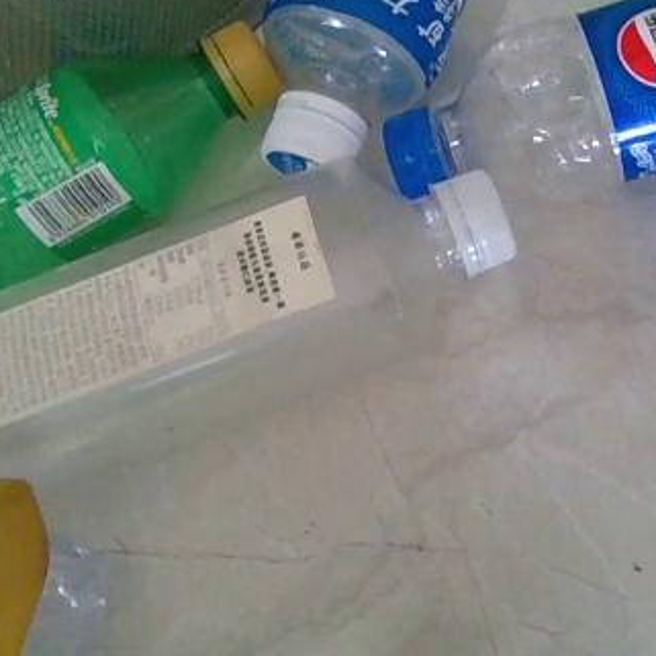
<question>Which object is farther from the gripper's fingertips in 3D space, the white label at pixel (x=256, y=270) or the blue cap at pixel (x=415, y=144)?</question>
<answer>blue cap</answer>
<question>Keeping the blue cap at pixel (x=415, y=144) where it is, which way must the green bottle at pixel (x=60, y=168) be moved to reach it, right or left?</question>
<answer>right</answer>
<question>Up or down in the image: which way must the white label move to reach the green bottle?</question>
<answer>up</answer>
